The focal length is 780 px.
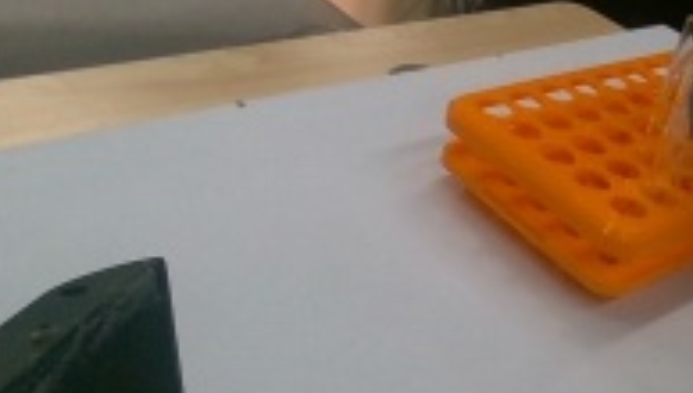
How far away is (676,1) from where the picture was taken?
4.372 ft

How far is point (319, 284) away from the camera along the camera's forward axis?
335mm

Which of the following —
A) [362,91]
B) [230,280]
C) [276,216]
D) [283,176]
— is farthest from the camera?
[362,91]

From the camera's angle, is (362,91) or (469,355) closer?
(469,355)

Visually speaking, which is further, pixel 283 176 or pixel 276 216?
pixel 283 176

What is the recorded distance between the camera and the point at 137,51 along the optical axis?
6.498 feet

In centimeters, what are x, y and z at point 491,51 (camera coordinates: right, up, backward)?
(11.3, 11.1, -60.2)

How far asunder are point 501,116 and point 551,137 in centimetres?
3.1

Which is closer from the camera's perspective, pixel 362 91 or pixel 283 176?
pixel 283 176

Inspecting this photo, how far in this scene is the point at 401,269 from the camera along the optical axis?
1.142 ft

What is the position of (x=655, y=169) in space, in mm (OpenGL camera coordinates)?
(135, 12, -326)

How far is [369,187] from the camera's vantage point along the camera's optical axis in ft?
1.308

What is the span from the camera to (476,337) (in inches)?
12.43

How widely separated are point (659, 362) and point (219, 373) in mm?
180

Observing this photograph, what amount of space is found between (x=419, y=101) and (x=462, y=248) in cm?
14.1

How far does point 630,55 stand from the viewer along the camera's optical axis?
1.911 ft

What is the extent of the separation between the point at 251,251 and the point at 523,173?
12.5 centimetres

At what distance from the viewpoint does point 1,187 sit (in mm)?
370

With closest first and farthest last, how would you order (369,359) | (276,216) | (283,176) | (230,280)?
(369,359), (230,280), (276,216), (283,176)

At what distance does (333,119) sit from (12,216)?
6.77 inches

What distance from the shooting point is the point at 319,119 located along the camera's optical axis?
1.469ft

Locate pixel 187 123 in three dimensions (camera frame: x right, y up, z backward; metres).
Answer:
(-0.080, 0.037, -0.430)

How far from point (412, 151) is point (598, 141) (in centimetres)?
10.7
